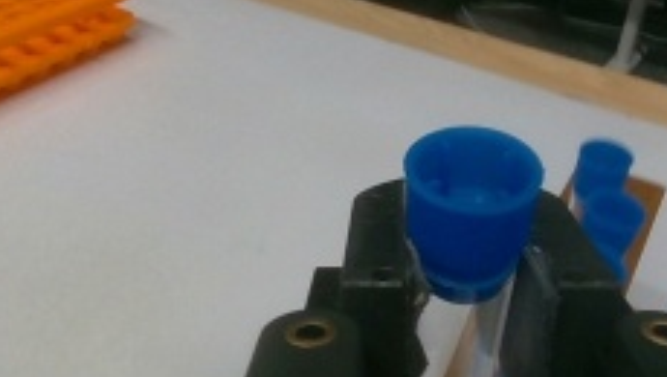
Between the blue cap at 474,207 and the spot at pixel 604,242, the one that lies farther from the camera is the spot at pixel 604,242.
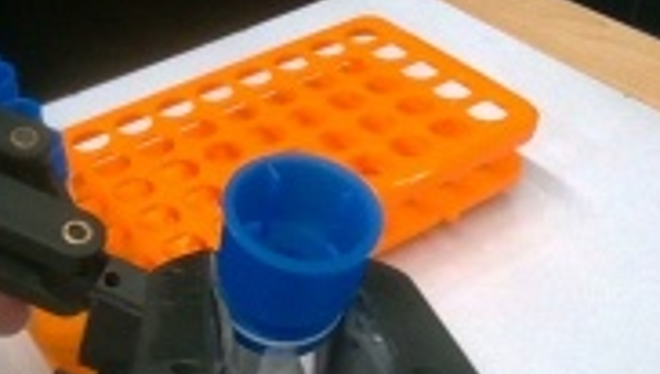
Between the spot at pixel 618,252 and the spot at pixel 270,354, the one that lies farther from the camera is the spot at pixel 618,252.
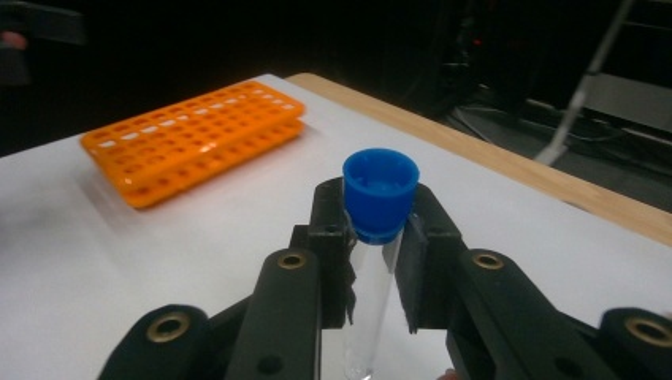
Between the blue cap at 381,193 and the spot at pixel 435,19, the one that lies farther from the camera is the spot at pixel 435,19.
